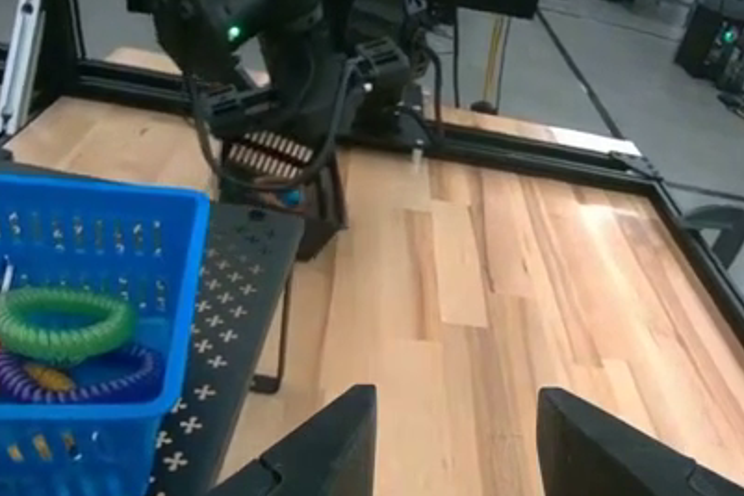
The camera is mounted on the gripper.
The side offset from the fingertips to the blue bin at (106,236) works out to 13 cm to the left.
Ignoring sideways offset, the blue bin is ahead of the fingertips along the tool axis by 13 cm.
